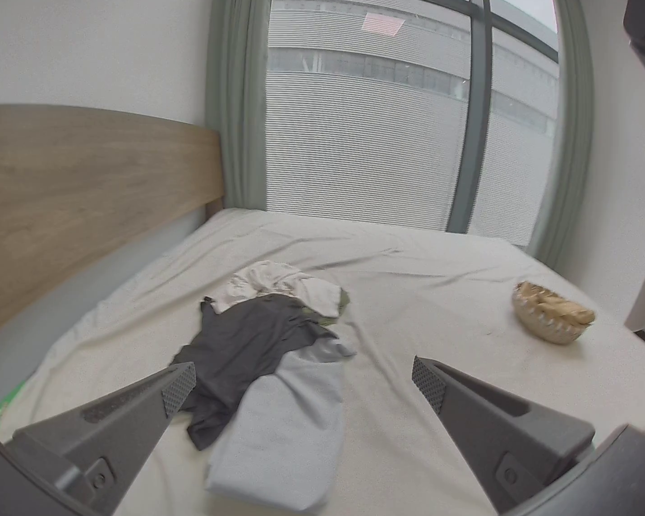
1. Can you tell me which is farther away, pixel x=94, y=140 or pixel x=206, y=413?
Pixel x=94, y=140.
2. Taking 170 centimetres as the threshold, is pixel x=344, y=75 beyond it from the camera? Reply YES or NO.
NO.
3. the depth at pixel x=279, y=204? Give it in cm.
149.5 centimetres.
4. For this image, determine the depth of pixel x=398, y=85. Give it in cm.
123.5 centimetres.
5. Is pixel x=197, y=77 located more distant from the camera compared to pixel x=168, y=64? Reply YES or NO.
YES.
